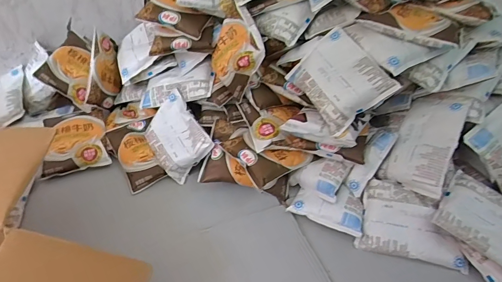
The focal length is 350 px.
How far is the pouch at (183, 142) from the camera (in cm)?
52.9
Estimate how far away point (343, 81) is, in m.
0.434
